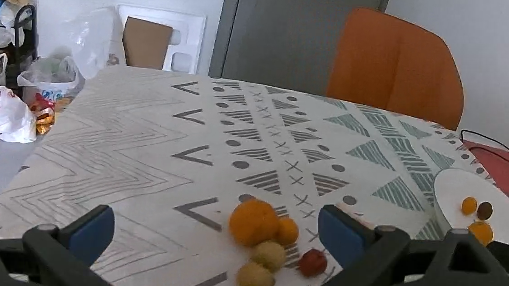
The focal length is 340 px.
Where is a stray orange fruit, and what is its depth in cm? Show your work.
Position in the image: (252, 222)
Endpoints: (229, 230), (275, 213)
Apparent size = sqrt((275 - 229)^2 + (230 - 213)^2) = 49 px
Actual size: about 4.2 cm
Depth = focal length * actual size / apparent size = 340 * 4.2 / 49 = 29.1 cm
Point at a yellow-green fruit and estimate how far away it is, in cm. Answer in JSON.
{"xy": [255, 279], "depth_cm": 23.8}
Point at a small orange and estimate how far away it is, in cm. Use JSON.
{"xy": [288, 234], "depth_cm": 28.8}
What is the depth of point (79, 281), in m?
0.067
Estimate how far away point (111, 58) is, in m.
1.526
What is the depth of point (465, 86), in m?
1.059
